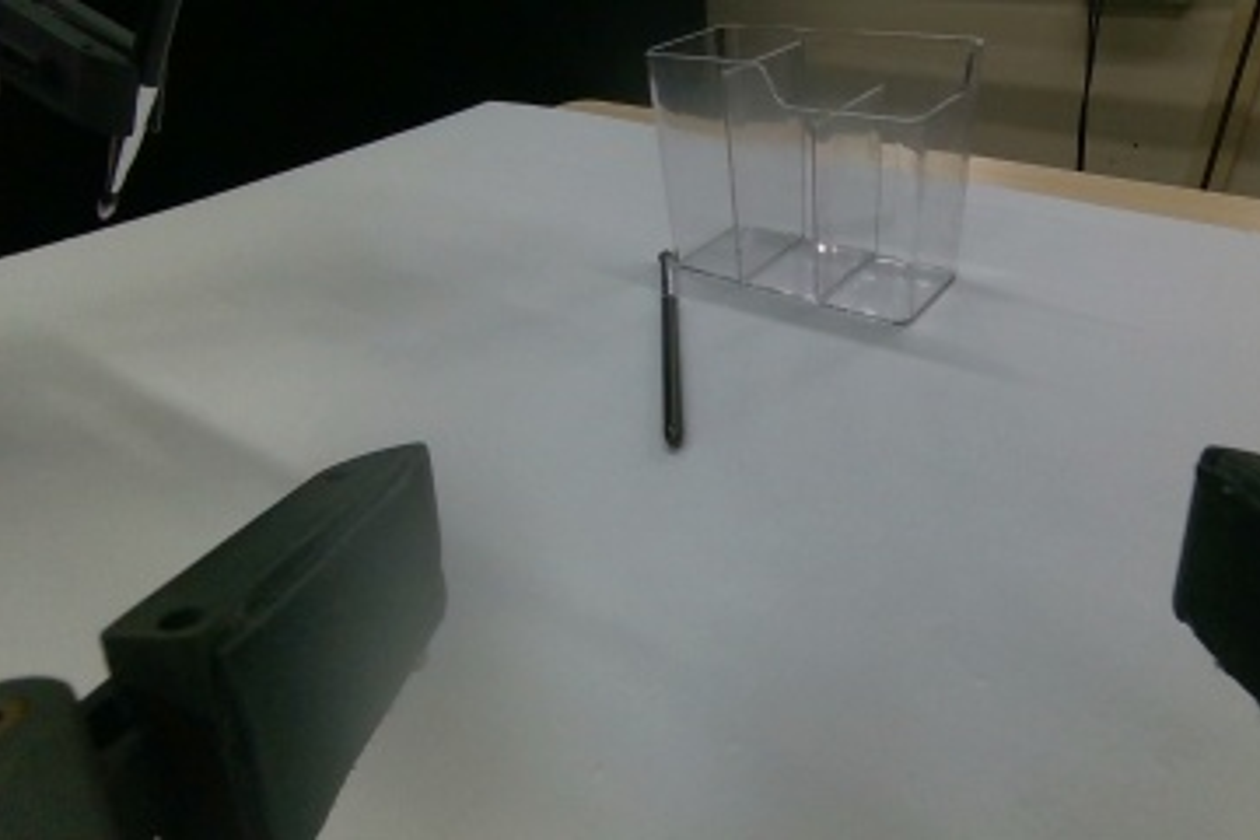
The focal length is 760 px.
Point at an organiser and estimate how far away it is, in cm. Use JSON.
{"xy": [813, 117], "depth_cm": 28.6}
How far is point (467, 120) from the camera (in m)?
0.63
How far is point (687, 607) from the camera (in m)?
0.21
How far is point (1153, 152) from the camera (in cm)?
133.9
